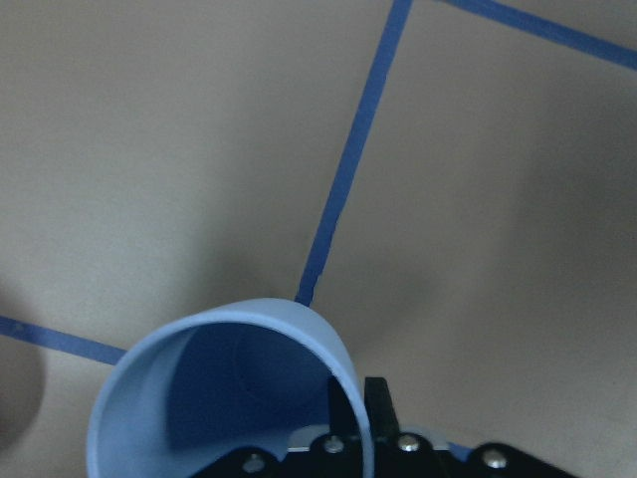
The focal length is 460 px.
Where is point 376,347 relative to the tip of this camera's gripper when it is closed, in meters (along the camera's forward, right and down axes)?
(0.078, 0.016, -0.002)

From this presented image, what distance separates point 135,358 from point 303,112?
14.3cm

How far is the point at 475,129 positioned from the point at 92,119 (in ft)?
0.63

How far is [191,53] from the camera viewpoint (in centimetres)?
22.6

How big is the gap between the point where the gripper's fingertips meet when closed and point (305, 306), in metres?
0.08

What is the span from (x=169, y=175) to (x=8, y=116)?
0.276ft

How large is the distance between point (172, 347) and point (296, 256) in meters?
0.08

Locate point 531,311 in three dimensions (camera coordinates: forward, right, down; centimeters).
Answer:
(24.0, 10.9, 3.8)

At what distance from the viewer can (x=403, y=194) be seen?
234mm

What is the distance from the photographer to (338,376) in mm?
128

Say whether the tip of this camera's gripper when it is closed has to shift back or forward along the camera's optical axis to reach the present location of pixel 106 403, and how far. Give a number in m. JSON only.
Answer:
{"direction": "back", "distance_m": 0.027}

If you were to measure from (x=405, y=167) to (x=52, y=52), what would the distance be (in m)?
0.18

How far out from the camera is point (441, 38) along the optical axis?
230mm

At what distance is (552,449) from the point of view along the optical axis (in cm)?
24.5

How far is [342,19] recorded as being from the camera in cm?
22.8

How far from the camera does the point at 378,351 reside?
238 mm

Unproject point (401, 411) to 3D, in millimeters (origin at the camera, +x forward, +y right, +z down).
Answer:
(241, 41, 91)

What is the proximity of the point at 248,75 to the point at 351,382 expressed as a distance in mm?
163

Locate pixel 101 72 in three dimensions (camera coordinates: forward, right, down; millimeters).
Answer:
(226, -109, -82)

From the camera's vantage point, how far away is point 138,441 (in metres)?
0.15

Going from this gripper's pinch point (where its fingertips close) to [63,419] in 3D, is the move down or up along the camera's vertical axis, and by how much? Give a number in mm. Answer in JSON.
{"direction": "down", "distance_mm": 35}

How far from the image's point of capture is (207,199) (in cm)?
23.1
